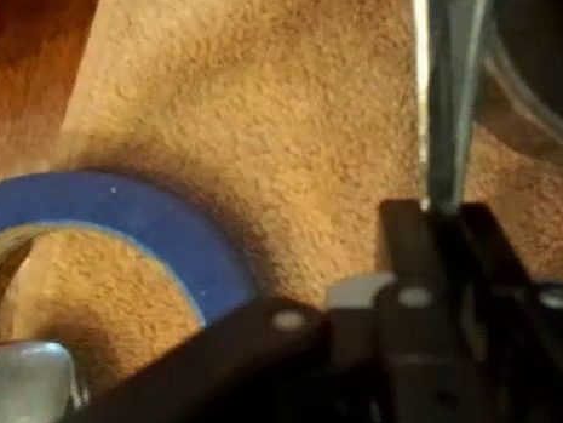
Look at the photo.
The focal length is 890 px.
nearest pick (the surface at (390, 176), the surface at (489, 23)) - The surface at (489, 23)
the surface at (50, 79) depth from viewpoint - 0.267 m
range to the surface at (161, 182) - 0.263 m
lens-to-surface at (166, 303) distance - 0.264 m
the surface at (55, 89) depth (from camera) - 0.267 m
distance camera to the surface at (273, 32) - 0.256 m
